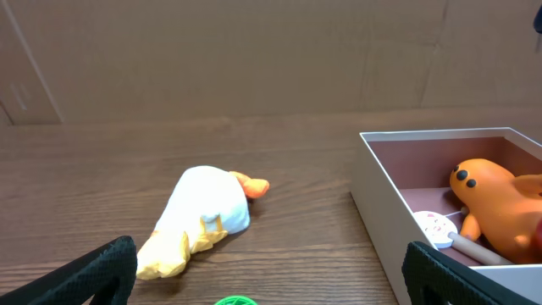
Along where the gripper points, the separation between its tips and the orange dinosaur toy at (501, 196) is 6.5 inches.
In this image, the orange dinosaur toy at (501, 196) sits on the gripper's right.
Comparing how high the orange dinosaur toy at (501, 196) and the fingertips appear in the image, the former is higher.
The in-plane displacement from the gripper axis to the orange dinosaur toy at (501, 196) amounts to 9.4 inches right and 3.6 inches down.
